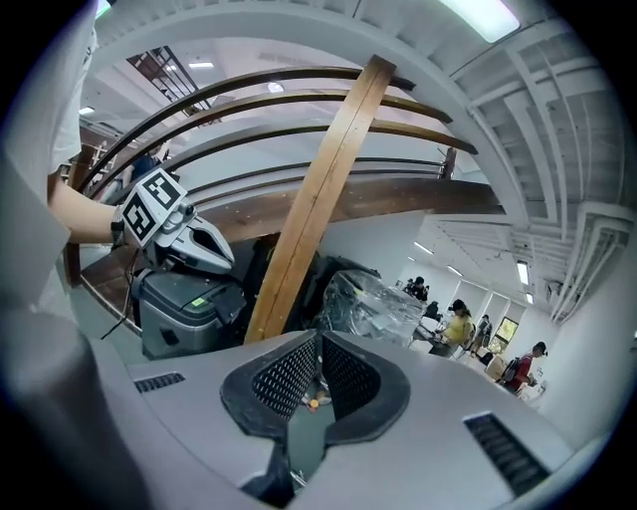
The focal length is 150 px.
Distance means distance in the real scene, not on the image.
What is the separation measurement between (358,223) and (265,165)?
1.478 m

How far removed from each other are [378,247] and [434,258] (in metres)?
3.795

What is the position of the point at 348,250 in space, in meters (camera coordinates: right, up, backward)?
(0.404, 0.086, -2.076)

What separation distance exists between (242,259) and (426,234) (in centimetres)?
434.3

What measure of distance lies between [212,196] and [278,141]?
3.727ft

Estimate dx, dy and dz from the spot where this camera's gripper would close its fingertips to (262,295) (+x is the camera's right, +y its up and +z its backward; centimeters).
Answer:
(-23.2, -10.7, -48.2)

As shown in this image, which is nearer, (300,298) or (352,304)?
(352,304)

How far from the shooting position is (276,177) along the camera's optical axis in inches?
70.59

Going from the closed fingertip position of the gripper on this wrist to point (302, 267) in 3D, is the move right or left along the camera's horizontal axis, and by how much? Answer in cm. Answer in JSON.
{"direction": "left", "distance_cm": 6.4}

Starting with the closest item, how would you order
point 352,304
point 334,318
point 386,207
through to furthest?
point 386,207 < point 352,304 < point 334,318

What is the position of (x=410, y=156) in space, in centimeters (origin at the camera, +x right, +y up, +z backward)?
(149.3, 164.8, -198.7)

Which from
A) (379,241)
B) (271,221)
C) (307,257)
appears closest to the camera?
(307,257)

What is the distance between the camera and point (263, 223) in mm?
677

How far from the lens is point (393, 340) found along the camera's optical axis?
2.959 feet

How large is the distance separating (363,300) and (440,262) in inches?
213.35

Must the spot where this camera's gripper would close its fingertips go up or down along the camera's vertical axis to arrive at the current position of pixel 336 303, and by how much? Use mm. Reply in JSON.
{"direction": "down", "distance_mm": 279}

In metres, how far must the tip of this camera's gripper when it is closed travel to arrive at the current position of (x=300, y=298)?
1.242

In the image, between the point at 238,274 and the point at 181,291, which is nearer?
the point at 181,291

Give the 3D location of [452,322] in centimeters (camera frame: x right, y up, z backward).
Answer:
(217.0, -107.6, -187.1)

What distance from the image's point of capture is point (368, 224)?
205.4 centimetres

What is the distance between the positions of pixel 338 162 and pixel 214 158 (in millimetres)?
2007

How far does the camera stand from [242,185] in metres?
1.731

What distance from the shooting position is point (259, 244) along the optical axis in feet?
3.999

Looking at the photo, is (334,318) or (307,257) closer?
(307,257)

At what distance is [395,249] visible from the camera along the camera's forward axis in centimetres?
223.5

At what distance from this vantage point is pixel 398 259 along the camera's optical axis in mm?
2288

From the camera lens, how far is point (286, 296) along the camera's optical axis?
0.606m
